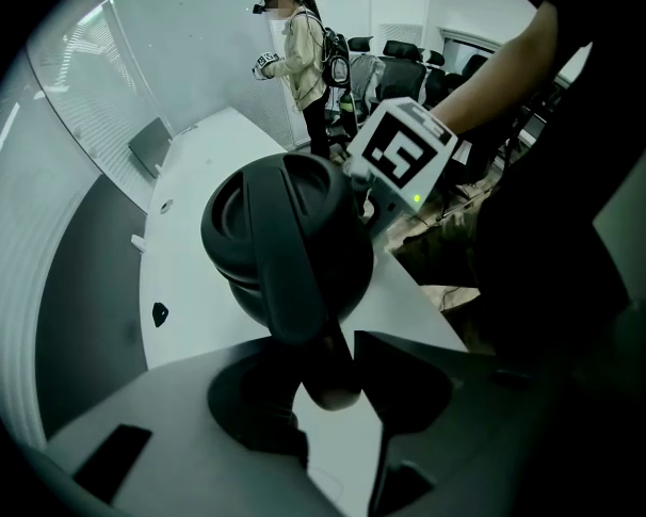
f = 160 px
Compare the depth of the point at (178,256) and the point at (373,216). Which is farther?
The point at (178,256)
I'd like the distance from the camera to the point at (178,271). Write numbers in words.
Thirty-two centimetres
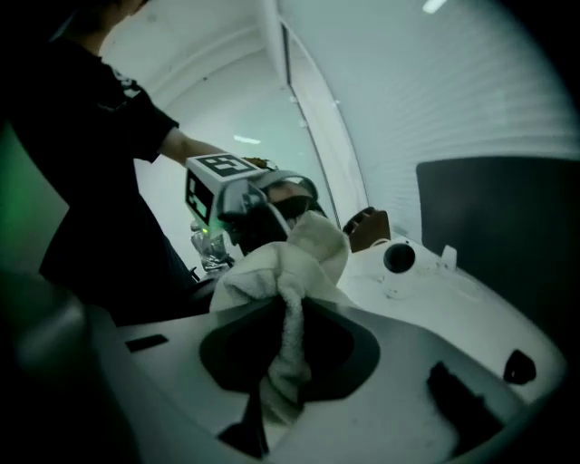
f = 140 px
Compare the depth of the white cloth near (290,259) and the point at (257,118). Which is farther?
The point at (257,118)
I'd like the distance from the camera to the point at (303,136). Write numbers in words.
One hundred forty centimetres
